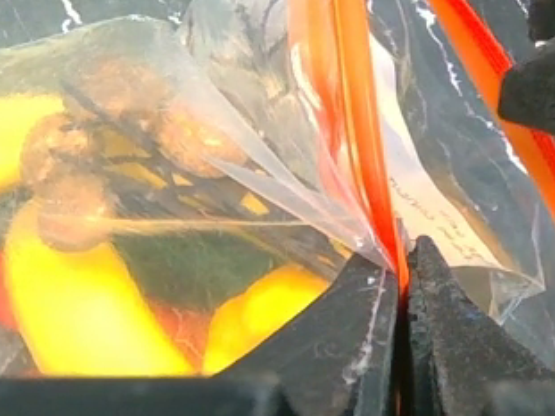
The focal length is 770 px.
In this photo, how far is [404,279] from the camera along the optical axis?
0.401 feet

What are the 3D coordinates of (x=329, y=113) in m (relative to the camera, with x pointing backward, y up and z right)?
(-0.134, 0.016, 0.009)

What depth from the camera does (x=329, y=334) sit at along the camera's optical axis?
96 mm

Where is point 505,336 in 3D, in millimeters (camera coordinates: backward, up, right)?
(-92, -16, 28)

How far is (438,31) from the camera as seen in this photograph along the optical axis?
0.413m

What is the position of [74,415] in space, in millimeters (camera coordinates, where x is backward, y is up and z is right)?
(-36, -9, -9)

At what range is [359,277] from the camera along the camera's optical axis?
0.389ft

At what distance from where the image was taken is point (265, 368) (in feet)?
0.287

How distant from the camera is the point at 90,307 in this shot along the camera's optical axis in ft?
0.852

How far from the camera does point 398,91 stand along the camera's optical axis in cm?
39.8

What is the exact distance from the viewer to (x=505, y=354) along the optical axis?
87 millimetres

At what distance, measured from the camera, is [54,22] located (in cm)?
34.6
